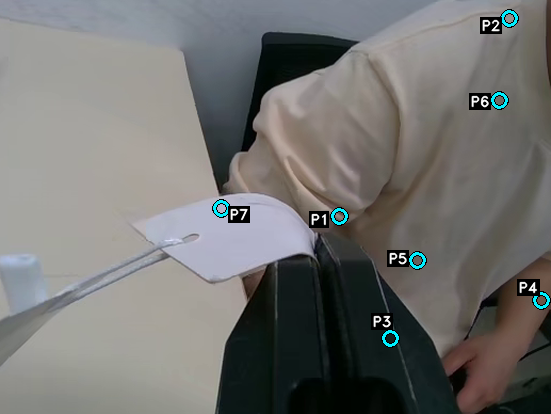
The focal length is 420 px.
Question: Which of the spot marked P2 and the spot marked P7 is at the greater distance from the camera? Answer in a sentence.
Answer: The spot marked P2 is farther.

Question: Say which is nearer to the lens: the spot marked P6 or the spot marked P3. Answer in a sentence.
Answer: The closer one is the spot marked P3.

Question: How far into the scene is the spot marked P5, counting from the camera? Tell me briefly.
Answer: Roughly 512 mm from the viewpoint.

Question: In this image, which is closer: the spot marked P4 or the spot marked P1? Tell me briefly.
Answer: Closer: the spot marked P1

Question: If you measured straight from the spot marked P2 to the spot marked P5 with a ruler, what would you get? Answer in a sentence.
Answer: I'd say 272 mm.

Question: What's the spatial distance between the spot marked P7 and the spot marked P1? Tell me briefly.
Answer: Somewhere around 349 mm.

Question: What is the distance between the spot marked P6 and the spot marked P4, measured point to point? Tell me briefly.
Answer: Close to 358 mm.

